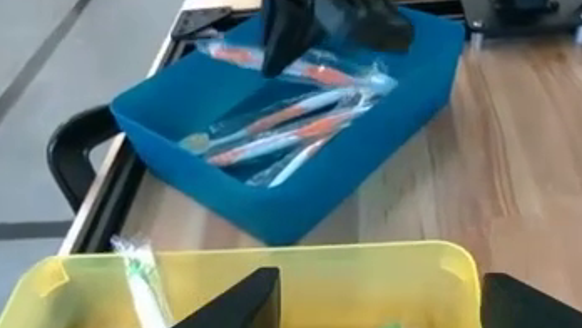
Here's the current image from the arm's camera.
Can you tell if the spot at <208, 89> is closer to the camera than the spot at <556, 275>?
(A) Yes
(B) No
(B)
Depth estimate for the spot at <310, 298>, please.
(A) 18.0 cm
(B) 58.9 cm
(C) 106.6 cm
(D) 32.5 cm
(D)
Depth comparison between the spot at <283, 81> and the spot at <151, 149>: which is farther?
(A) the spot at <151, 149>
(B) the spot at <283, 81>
(B)
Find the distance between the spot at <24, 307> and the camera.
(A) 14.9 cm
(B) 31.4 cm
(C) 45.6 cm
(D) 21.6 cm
(B)
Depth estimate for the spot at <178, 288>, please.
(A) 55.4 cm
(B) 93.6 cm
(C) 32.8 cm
(C)
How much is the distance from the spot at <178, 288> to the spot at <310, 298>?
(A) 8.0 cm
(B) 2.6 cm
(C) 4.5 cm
(A)
